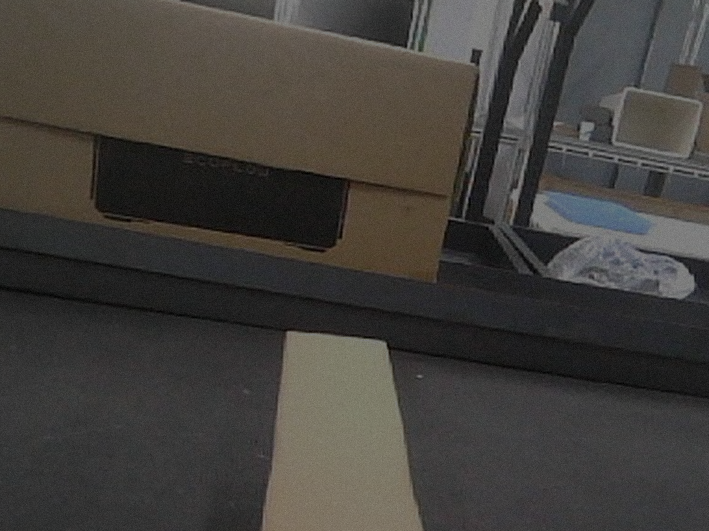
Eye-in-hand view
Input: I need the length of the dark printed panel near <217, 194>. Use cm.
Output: 24.9 centimetres.
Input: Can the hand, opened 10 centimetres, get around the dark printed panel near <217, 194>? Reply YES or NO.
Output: YES.
